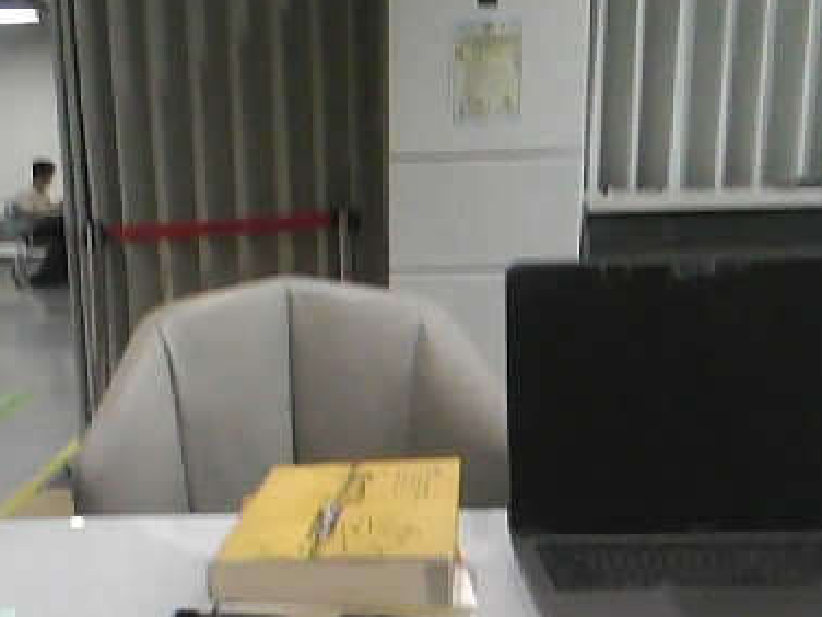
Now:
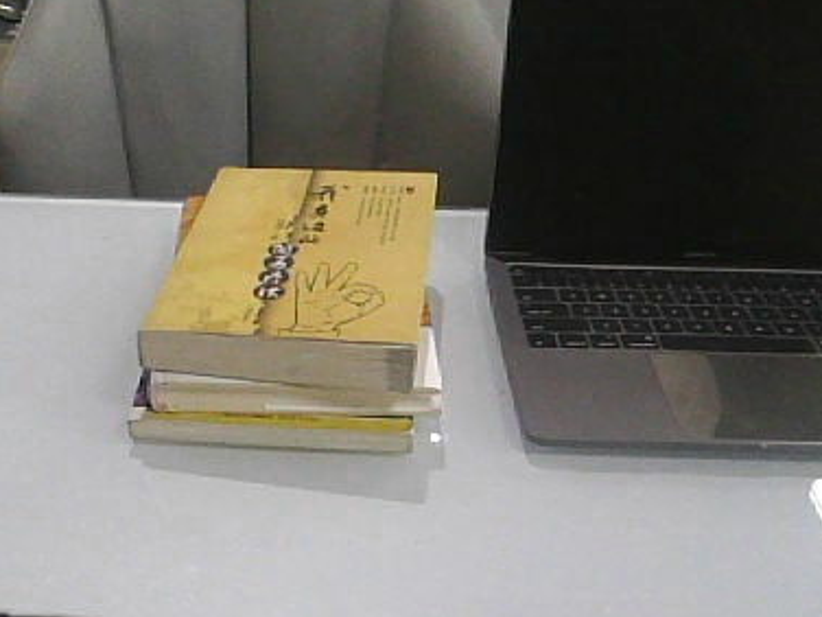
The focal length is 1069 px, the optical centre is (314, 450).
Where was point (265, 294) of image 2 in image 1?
[317, 536]
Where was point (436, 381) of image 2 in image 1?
[471, 603]
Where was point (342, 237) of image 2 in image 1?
[381, 499]
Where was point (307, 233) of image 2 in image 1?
[350, 498]
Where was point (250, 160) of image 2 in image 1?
hidden
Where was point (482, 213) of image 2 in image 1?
[502, 509]
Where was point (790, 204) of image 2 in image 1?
[776, 478]
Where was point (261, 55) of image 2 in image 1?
[304, 420]
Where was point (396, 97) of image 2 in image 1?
[423, 444]
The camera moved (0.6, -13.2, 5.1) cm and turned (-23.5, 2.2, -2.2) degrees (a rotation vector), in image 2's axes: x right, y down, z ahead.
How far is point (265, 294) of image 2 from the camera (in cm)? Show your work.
Same point in image 1: (317, 536)
Lens distortion: small
Without the rotation = (317, 536) rotated by (23.5, -2.2, 2.2) degrees = (280, 83)
Shift in y = 83 - 294 = -211 px
Pixels from centre = 83 - 450 = -367 px
Depth = (focal length * move down - pixels from centre * move ahead) / shift = (1069 * (-13.2) - (-367) * 5.1) / (-211) = (-14110.8 - (-1871.7)) / (-211) = -12239.1 / (-211) = 58.0 cm
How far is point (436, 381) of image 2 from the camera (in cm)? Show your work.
Same point in image 1: (471, 603)
Lens distortion: small
Without the rotation = (471, 603) rotated by (23.5, -2.2, 2.2) degrees = (435, 162)
Shift in y = 162 - 381 = -219 px
Pixels from centre = 162 - 450 = -288 px
Depth = (focal length * move down - pixels from centre * move ahead) / shift = (1069 * (-13.2) - (-288) * 5.1) / (-219) = (-14110.8 - (-1468.8)) / (-219) = -12642 / (-219) = 57.7 cm
